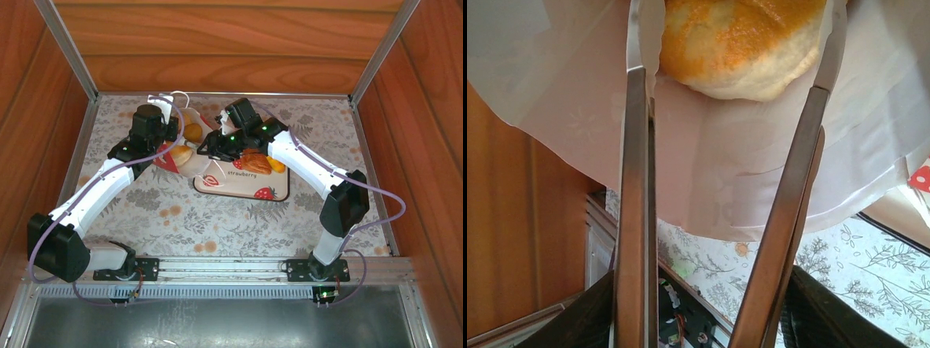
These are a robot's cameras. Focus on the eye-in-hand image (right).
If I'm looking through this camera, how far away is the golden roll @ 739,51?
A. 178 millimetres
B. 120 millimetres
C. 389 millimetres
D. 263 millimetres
A
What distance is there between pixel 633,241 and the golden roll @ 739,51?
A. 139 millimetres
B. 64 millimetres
A
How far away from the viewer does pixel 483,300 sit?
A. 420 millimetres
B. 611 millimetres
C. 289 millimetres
B
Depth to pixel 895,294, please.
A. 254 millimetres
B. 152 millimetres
A
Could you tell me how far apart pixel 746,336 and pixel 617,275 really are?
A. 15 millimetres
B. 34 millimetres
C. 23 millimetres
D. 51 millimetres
B
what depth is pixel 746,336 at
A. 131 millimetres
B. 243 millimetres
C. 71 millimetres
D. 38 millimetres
C
